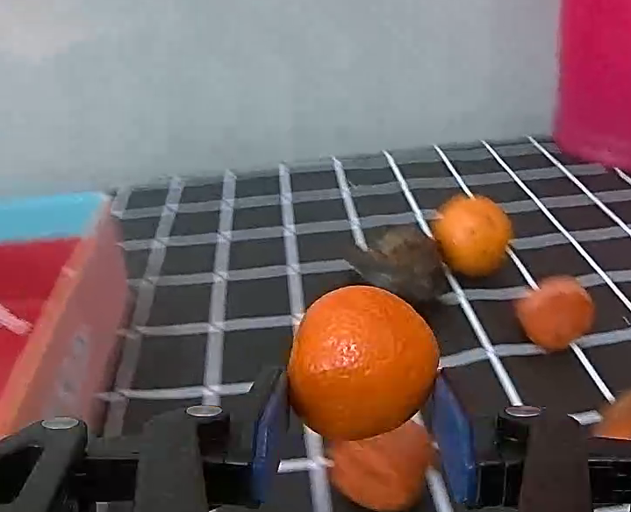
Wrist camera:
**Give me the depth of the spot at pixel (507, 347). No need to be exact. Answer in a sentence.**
Looking through the camera, the spot at pixel (507, 347) is about 268 mm away.

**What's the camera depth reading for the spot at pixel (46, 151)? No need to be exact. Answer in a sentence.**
The spot at pixel (46, 151) appears at a camera distance of 485 mm.

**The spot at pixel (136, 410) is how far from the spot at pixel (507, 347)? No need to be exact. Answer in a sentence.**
Going straight from the spot at pixel (507, 347) to the spot at pixel (136, 410) covers 156 mm.

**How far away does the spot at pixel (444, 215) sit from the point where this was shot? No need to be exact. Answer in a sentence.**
Looking through the camera, the spot at pixel (444, 215) is about 314 mm away.

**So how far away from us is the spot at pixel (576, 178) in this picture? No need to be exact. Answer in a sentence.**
In this image, the depth of the spot at pixel (576, 178) is roughly 418 mm.

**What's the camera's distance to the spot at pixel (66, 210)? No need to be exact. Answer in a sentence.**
In camera coordinates, the spot at pixel (66, 210) has a depth of 301 mm.

